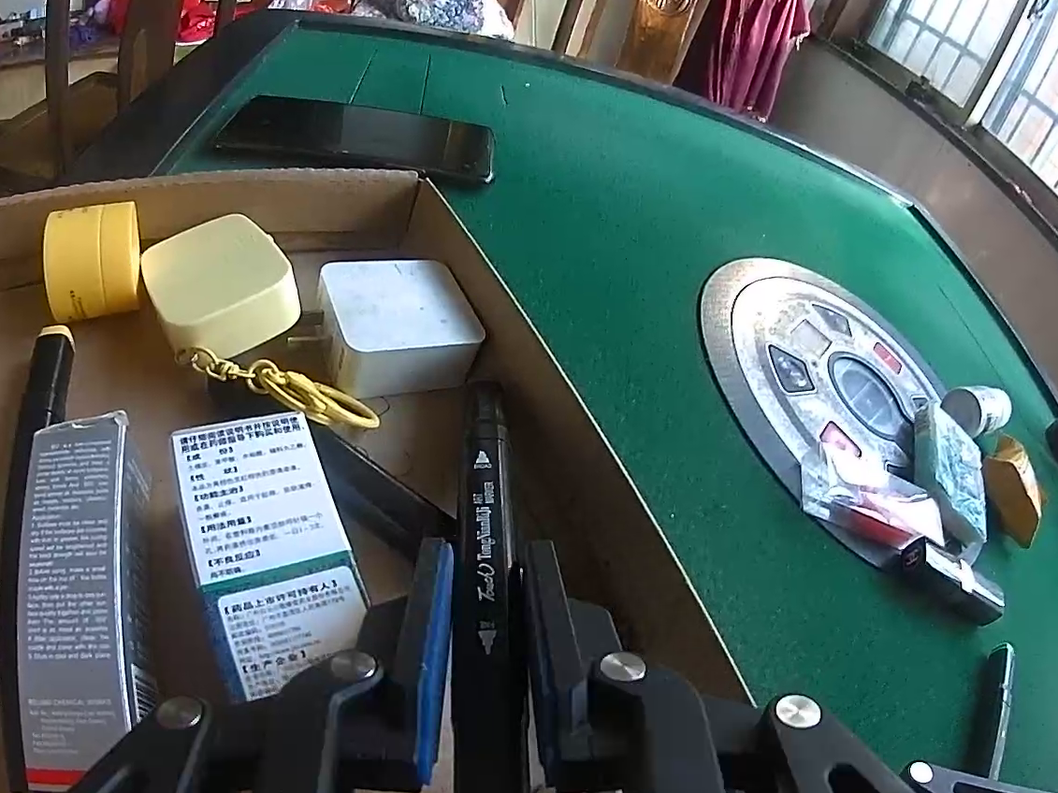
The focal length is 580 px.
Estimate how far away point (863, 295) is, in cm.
36.2
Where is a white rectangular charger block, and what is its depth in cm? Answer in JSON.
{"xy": [400, 326], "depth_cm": 18.3}
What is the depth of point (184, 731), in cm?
6.2
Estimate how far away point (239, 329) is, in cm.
16.1
